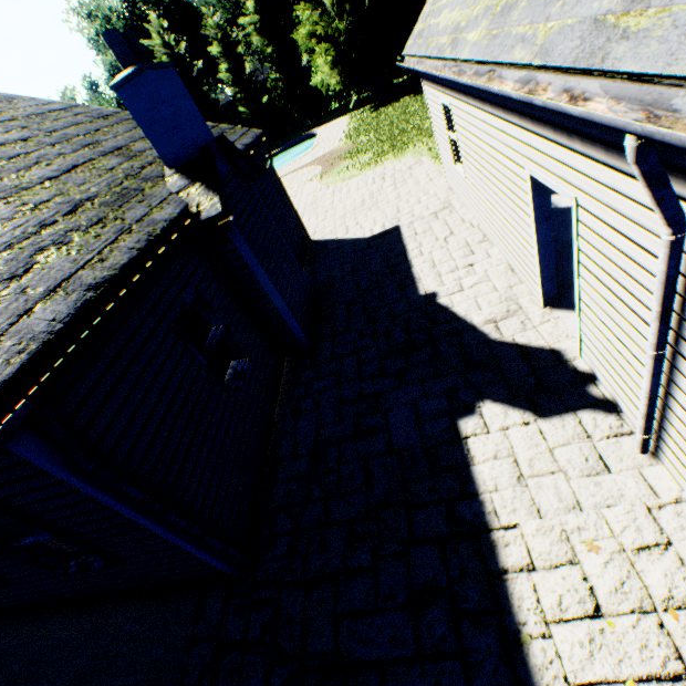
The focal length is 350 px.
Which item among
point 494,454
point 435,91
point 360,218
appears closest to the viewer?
point 494,454

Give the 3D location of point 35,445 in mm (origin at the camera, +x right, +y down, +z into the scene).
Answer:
(-2430, 808, 2780)

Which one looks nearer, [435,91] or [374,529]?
[374,529]

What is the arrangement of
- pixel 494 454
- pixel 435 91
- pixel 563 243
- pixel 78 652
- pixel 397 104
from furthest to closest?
pixel 397 104, pixel 435 91, pixel 563 243, pixel 78 652, pixel 494 454

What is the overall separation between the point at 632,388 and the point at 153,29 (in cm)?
4884

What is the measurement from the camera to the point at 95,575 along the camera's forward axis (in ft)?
14.9

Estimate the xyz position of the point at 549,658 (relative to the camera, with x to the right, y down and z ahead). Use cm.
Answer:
(167, 256, 289)

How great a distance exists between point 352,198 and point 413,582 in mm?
12885

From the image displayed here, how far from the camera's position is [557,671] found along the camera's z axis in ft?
9.28

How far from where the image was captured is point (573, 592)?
312cm

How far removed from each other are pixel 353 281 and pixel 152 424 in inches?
236

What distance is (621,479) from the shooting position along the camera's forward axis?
357 cm

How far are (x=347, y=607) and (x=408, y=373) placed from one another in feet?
10.7

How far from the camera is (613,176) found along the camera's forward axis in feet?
9.05

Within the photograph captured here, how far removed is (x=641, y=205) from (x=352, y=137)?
2313 cm

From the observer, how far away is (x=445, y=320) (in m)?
6.38

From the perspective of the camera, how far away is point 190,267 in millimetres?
5438

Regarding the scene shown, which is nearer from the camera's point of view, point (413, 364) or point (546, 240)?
point (546, 240)

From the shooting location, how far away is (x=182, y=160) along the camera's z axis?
221 inches

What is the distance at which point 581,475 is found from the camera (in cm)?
374

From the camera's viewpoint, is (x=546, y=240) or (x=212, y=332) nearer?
(x=546, y=240)

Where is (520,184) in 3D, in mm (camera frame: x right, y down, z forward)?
(2388, -2140, 4782)

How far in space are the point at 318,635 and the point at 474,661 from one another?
154 centimetres
